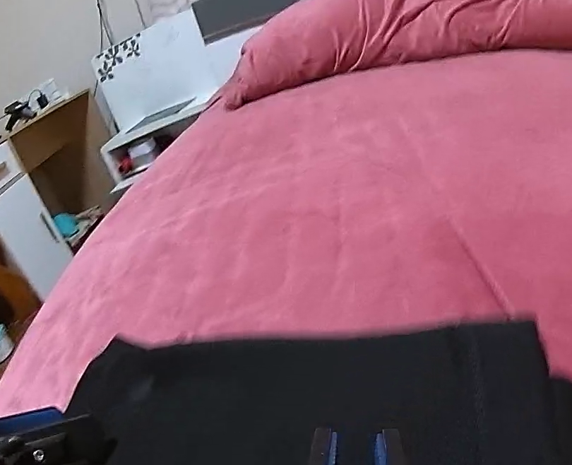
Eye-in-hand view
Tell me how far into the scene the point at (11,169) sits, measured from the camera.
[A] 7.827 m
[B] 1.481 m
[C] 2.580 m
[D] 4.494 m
[B]
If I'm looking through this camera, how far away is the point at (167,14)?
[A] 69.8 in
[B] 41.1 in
[A]
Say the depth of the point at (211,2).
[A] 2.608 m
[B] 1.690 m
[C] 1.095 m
[B]
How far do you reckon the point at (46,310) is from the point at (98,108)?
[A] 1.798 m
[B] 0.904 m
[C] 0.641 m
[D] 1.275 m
[A]
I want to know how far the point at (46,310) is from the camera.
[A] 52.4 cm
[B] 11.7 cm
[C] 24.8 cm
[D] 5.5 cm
[A]
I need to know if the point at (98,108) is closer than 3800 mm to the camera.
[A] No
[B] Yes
[B]
